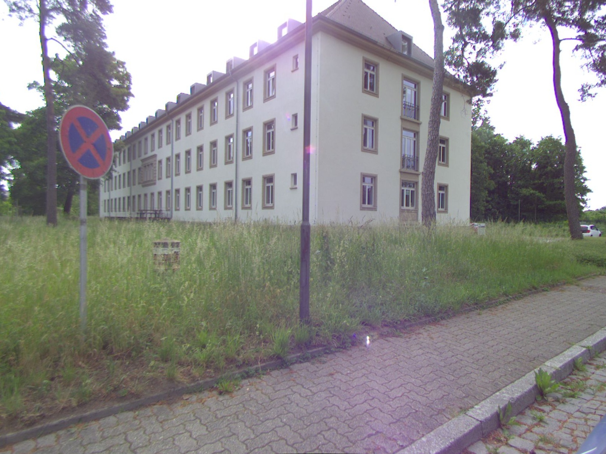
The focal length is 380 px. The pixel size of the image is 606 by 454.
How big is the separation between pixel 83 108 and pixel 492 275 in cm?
695

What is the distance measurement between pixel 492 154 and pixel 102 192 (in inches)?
2898

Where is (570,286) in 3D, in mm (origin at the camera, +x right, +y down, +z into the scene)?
(5772, 1245, 7871)

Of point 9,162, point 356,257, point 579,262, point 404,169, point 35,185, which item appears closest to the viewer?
point 356,257

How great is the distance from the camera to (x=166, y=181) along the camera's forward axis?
41819 mm

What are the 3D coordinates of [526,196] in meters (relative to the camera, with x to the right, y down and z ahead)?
(42.34, -5.58, 69.15)

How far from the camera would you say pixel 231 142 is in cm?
2954

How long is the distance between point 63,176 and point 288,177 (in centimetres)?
3196

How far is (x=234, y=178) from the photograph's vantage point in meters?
29.0

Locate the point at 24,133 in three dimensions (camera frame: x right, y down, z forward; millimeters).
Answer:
(-30964, -10006, 43231)

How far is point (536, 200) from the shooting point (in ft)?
230

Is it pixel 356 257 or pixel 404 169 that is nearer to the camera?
pixel 356 257

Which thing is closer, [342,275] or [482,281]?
[342,275]

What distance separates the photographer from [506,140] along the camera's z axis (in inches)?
2731

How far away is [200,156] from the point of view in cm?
3513

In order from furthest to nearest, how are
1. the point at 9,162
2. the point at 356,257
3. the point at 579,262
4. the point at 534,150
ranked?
the point at 534,150, the point at 9,162, the point at 579,262, the point at 356,257

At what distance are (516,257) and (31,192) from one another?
163 feet

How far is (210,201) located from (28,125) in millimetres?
26743

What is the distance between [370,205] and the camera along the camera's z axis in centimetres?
2346

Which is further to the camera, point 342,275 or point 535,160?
point 535,160

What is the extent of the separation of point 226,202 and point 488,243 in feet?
80.4

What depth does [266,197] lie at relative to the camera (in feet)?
84.5

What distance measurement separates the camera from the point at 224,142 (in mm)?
30326
